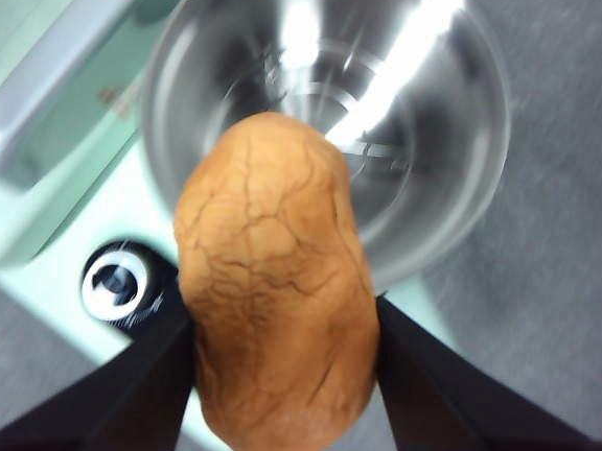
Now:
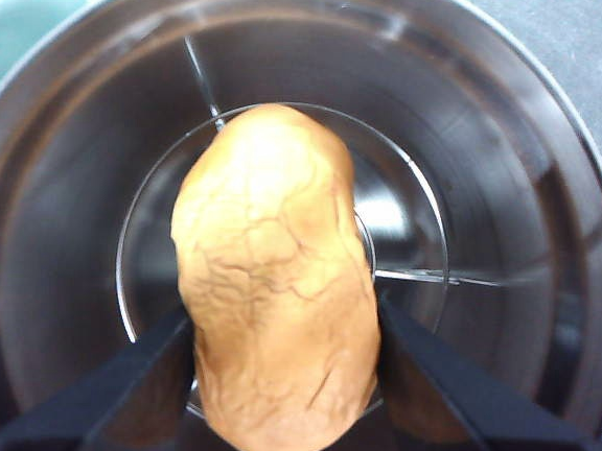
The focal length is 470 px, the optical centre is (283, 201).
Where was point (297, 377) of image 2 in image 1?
moved
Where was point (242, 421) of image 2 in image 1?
moved
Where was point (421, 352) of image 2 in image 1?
on the gripper
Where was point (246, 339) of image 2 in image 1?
moved
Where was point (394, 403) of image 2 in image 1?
on the gripper
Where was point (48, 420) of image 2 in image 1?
on the gripper
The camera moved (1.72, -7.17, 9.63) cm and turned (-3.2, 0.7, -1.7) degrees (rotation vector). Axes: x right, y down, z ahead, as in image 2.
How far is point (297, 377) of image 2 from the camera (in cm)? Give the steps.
Match in image 1: it moved, so can't triangulate
Depth by eye ≈ 10.1 cm
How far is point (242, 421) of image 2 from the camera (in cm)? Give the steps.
Match in image 1: it moved, so can't triangulate
Depth by eye ≈ 10.2 cm
